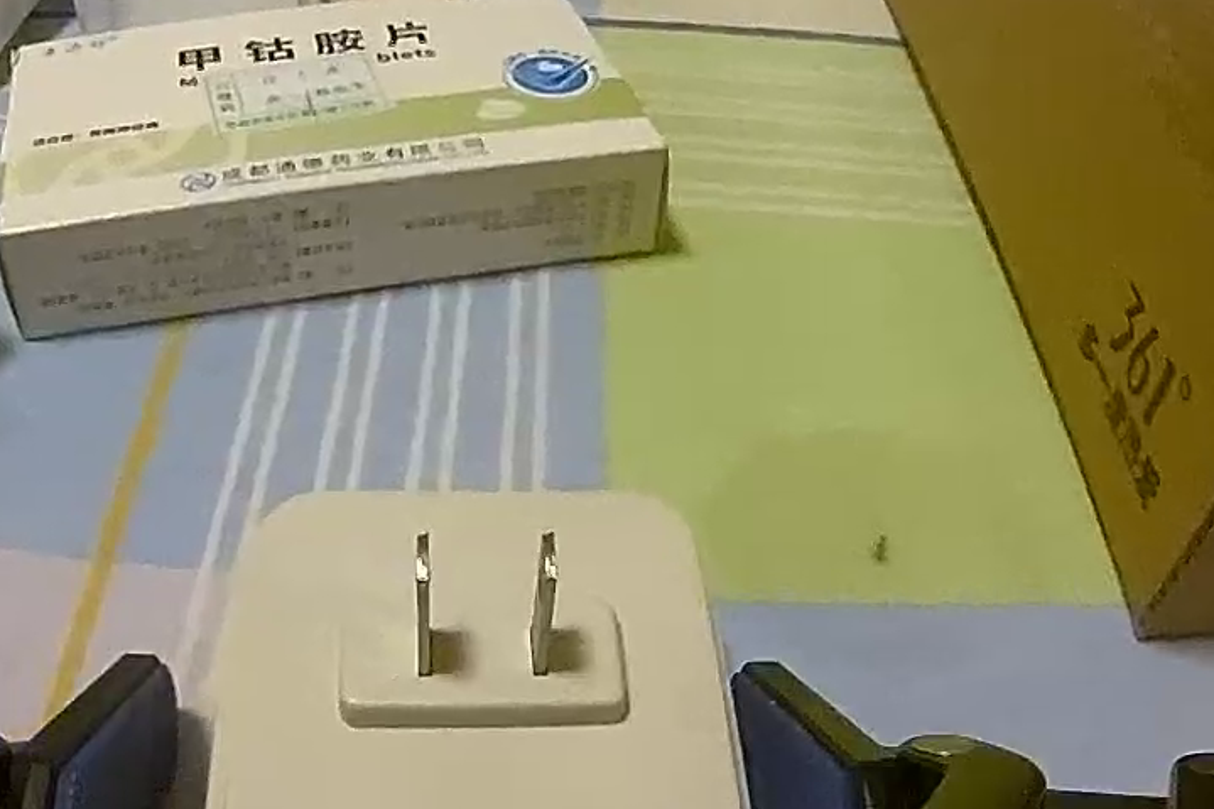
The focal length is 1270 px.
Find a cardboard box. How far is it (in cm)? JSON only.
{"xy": [279, 156], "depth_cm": 22.0}
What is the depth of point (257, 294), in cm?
22.5
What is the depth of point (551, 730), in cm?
11.9
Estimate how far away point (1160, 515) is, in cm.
16.7
